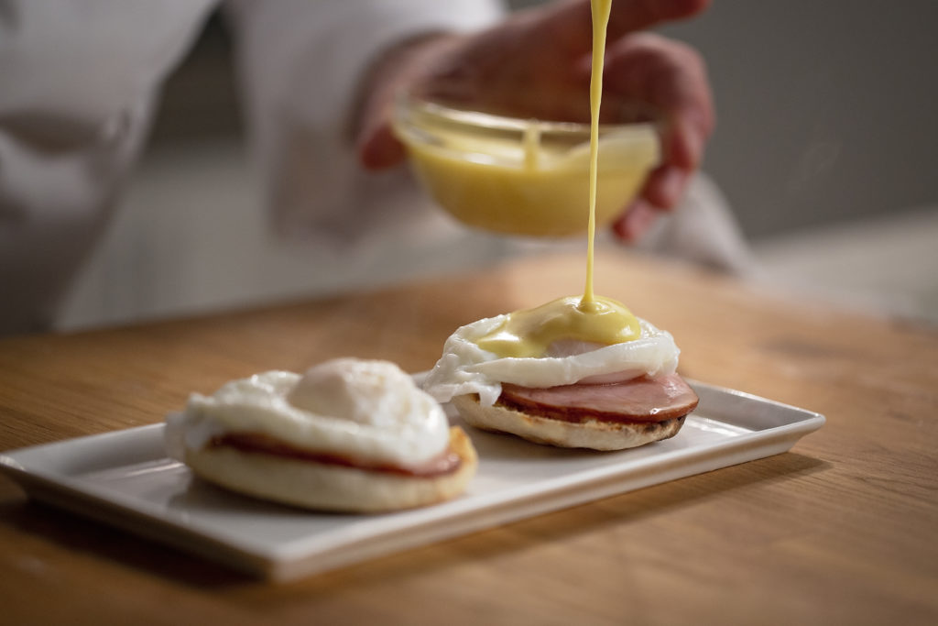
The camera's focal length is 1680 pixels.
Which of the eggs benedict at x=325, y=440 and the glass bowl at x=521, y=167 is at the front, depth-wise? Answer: the eggs benedict
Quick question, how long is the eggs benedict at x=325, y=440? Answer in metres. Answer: 0.092m
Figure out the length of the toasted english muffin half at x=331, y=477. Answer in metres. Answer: 0.083m
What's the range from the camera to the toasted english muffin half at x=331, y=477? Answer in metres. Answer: 0.491m
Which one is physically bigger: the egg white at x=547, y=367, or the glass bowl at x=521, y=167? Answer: the glass bowl
